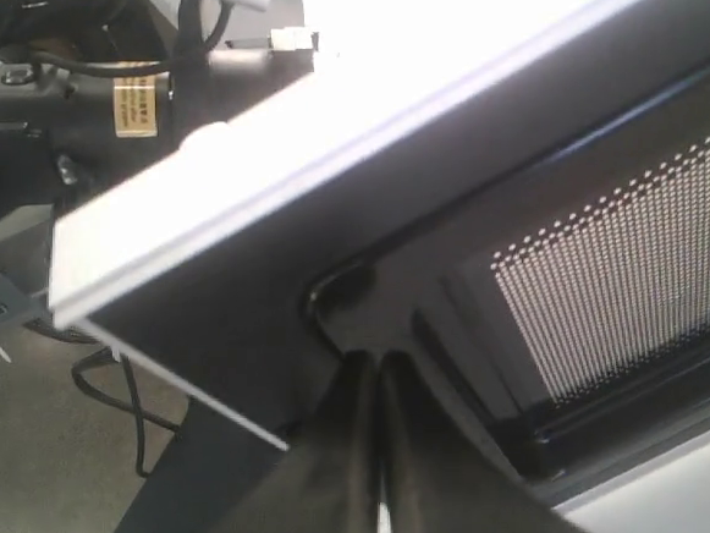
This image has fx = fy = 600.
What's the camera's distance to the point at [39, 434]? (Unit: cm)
~163 cm
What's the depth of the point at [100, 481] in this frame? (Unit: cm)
~156 cm
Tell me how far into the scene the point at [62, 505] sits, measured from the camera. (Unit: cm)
~156 cm
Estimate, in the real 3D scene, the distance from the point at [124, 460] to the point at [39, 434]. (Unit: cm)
~26 cm
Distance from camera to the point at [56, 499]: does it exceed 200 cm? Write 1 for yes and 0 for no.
0
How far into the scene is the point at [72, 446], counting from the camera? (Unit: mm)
~1600 mm
